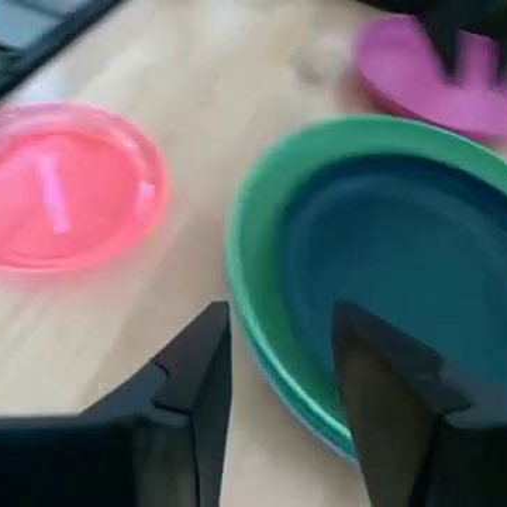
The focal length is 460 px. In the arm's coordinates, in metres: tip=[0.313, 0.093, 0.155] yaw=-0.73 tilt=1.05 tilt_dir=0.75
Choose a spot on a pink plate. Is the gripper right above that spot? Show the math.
Pink plate: at (44, 185)
Going straight down, the gripper lands at: (205, 483)
Offset right in the image ≈ -0.124 m
Offset up in the image ≈ 0.183 m
Image right, in the arm's axes = (cos(yaw), sin(yaw)) = (cos(-0.73), sin(-0.73)) = (0.745, -0.667)
Image up, in the arm's axes = (-sin(yaw), cos(yaw)) = (0.667, 0.745)
Move = offset right × image right + offset up × image up = -0.124 × (0.745, -0.667) + 0.183 × (0.667, 0.745) = (0.030, 0.219) m
Goal = tip + move = (0.313, 0.093) + (0.030, 0.219) = (0.343, 0.312) m
Distance to move = √(0.030² + 0.219²) = 0.221 m
Lined up (within 0.02 m)? 0.221 ≥ 0.02, so no
